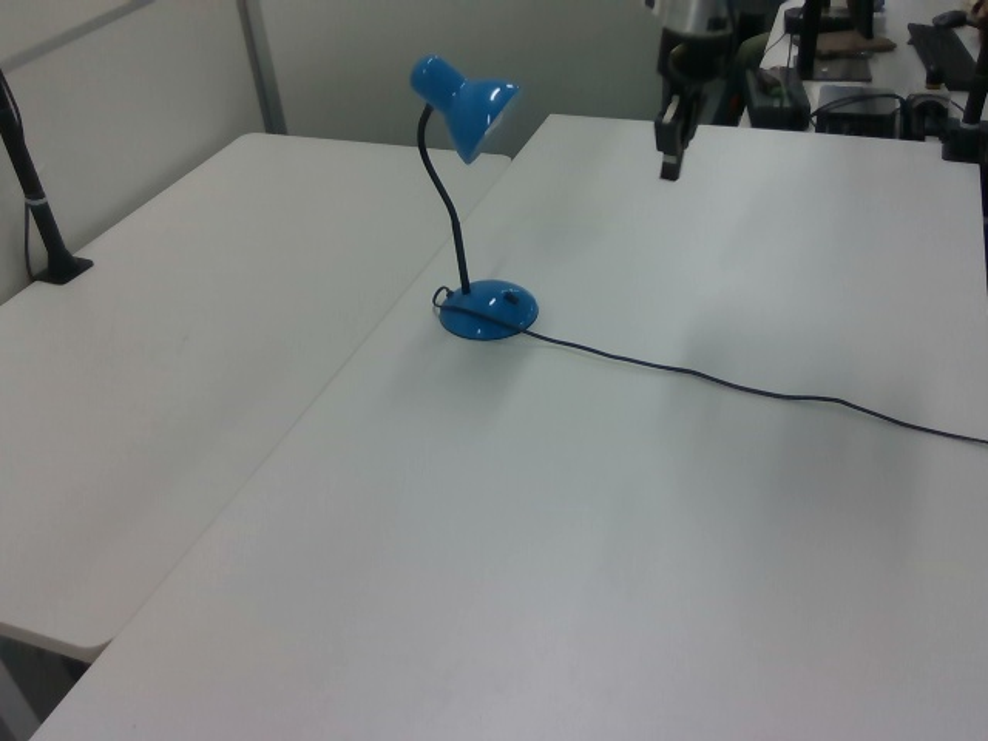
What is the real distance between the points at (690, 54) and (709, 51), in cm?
2.1
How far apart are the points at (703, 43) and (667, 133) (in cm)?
10.4
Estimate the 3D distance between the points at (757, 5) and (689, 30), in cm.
12.5
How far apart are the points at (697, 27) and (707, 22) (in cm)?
1.2
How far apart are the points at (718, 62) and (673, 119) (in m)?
0.080
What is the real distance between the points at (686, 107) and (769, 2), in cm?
19.6
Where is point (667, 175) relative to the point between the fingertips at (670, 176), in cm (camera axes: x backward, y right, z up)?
1.5, -0.7, -0.1
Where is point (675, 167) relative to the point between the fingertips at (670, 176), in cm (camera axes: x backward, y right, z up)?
1.9, 0.2, 0.7
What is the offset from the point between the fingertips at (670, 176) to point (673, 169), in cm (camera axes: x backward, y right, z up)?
2.3, -0.1, 0.5
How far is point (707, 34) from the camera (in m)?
1.043
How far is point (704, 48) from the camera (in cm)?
104.3
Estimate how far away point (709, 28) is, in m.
1.025
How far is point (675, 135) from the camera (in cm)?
108.4
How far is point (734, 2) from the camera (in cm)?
92.9
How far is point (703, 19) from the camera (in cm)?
101.9
